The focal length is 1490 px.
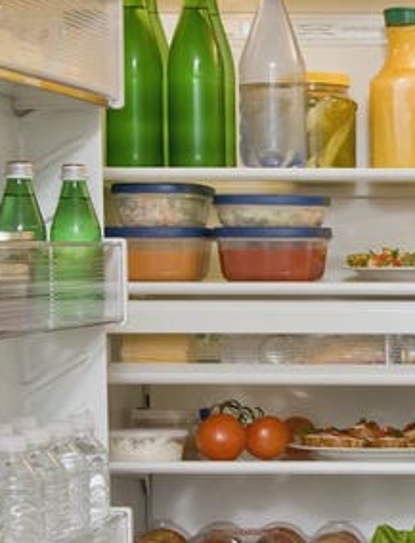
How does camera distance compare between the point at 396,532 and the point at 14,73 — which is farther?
the point at 396,532

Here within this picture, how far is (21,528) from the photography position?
1.49 m

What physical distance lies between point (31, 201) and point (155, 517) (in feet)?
2.82

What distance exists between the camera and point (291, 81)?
2.12 meters

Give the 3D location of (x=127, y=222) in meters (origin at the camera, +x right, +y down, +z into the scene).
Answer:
(-0.11, -0.07, 2.06)

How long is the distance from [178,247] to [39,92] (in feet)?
1.32

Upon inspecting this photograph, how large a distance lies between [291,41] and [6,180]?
2.10ft

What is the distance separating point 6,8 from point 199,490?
1123mm

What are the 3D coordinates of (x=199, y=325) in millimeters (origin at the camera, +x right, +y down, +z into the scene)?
(-10, 74, 2024)

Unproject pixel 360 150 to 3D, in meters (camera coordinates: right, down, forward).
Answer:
(0.24, -0.19, 2.31)

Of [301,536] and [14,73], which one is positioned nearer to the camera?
[14,73]

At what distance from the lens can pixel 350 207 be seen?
233 cm

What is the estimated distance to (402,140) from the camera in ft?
7.04

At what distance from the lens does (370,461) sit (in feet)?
6.79

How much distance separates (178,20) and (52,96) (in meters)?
0.51

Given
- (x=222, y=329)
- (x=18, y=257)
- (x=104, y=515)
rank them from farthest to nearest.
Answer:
1. (x=222, y=329)
2. (x=104, y=515)
3. (x=18, y=257)

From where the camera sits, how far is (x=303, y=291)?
6.60 feet

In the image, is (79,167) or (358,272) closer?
(79,167)

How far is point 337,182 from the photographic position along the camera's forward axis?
213 cm

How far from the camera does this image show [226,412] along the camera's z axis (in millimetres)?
2219

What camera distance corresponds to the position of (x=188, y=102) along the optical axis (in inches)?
82.7

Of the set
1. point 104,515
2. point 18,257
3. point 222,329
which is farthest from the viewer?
point 222,329

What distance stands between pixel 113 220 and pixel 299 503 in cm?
57
